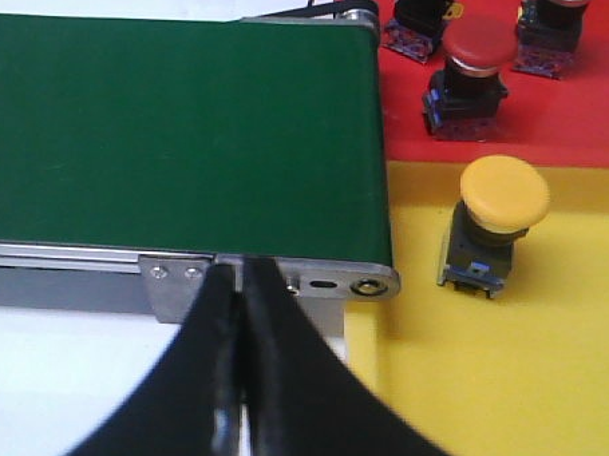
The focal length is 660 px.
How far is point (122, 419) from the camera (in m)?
0.07
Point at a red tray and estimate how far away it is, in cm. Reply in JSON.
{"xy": [601, 115], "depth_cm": 41.0}
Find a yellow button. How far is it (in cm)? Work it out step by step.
Position in the image: (502, 189)
Endpoints: (468, 210), (539, 175)
Size in pixels = √((539 - 468)² + (210 - 175)²) = 79 px
True size ≈ 3.7 cm
Distance from the camera = focal length · true size / size in pixels = 660 · 3.7 / 79 = 30.9 cm
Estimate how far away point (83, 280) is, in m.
0.36
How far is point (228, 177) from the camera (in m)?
0.31
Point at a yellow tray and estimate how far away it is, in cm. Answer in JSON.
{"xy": [544, 375], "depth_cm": 31.5}
